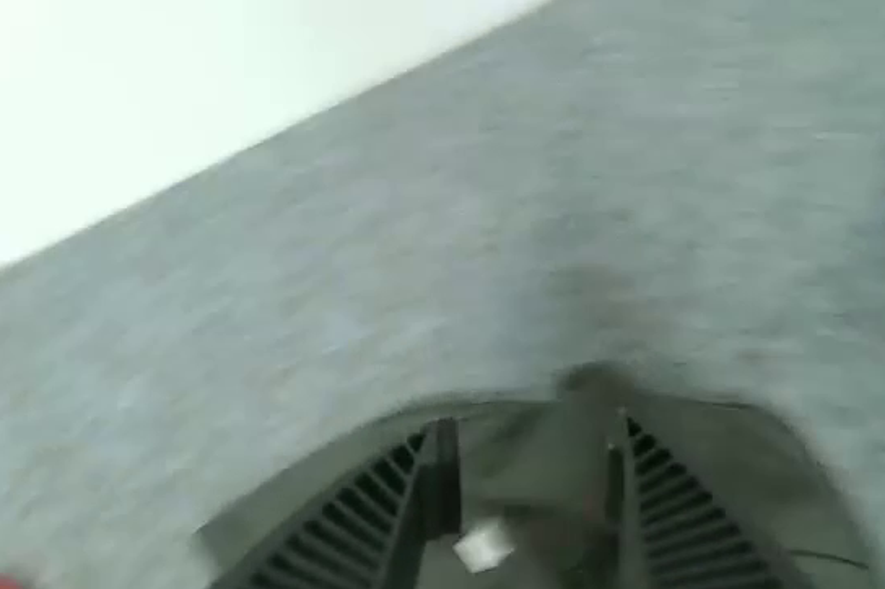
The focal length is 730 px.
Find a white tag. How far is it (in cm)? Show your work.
Pixel: (480, 547)
Edge pixels: (463, 561), (507, 530)
Apparent size = sqrt((507 - 463)^2 + (561 - 530)^2) = 54 px
Real size: about 2.4 cm
Depth = focal length * real size / apparent size = 730 * 2.4 / 54 = 32.4 cm
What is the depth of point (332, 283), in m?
0.401
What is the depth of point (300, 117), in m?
0.449
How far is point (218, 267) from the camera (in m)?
0.412
